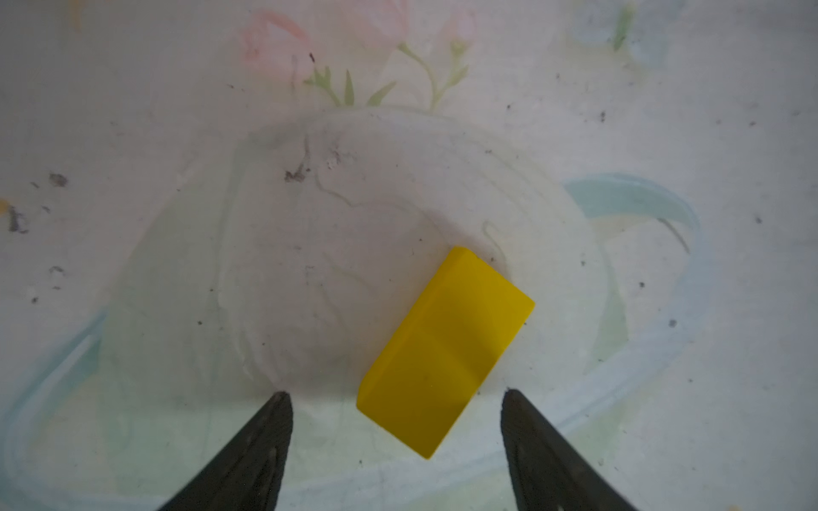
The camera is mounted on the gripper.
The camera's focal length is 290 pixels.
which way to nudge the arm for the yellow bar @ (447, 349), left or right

Looks like right.

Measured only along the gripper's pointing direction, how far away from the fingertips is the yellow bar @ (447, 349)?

0.8 cm forward.

